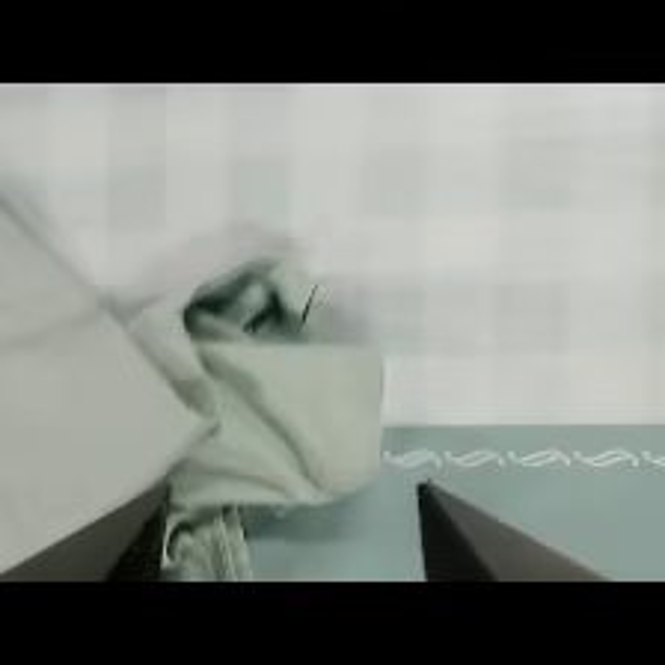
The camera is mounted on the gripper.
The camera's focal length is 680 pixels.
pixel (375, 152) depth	41.3 centimeters.
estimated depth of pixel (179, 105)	43.1 centimeters.
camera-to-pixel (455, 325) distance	40.8 centimeters.
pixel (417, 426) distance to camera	41.3 centimeters.
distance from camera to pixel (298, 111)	41.9 centimeters.
